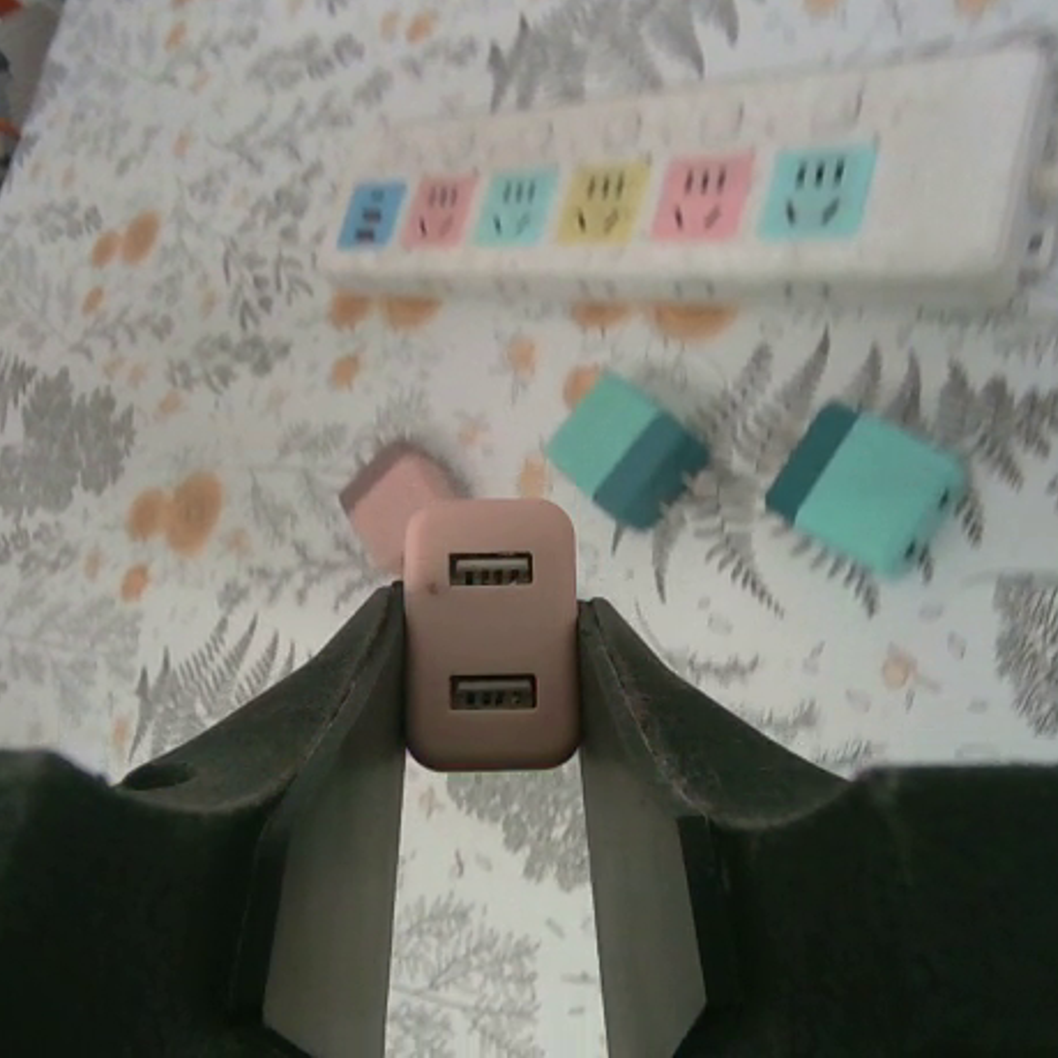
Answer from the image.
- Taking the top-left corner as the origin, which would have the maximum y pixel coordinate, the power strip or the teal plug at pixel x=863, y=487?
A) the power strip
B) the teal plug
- B
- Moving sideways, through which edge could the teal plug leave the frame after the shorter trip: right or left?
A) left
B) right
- B
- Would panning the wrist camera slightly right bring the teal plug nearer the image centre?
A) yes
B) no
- A
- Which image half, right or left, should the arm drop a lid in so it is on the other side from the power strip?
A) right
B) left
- B
